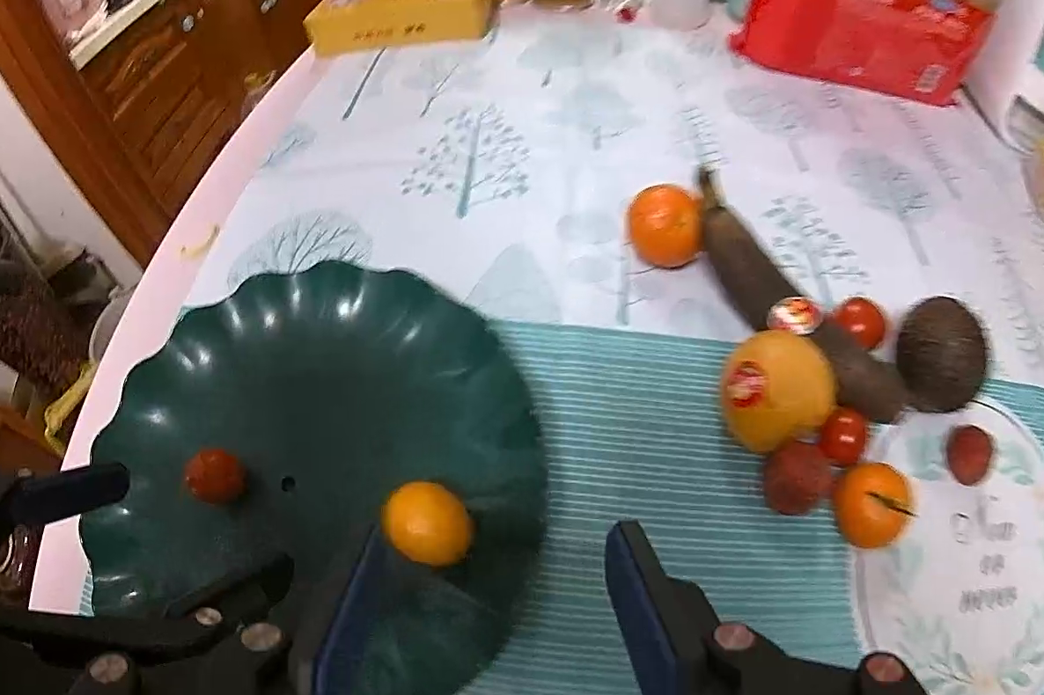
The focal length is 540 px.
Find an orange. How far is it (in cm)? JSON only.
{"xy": [427, 523], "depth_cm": 20.2}
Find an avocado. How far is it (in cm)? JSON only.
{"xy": [940, 353], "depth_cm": 19.6}
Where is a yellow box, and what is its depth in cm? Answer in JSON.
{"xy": [422, 7], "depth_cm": 41.2}
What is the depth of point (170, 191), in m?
1.115
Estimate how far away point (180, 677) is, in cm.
7.0
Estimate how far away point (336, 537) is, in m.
0.225
